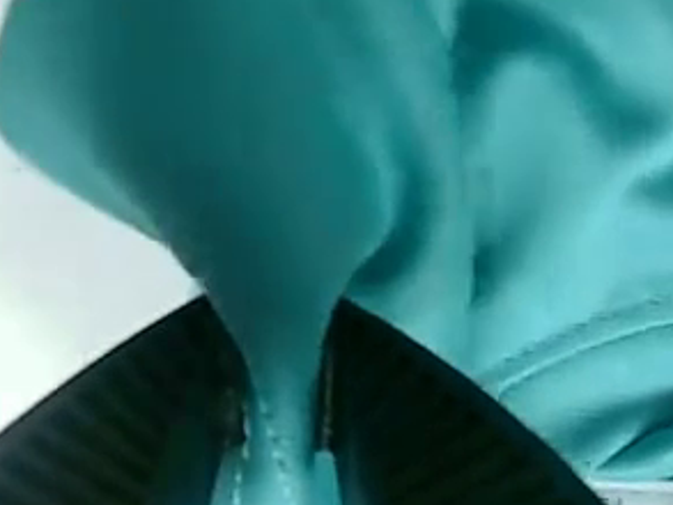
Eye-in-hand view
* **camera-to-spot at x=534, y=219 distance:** 149 mm
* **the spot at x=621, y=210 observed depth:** 148 mm
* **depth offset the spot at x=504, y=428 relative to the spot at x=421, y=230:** -41 mm
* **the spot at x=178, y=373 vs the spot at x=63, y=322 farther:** the spot at x=63, y=322
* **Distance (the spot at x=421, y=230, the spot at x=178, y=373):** 48 mm
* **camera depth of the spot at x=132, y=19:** 137 mm
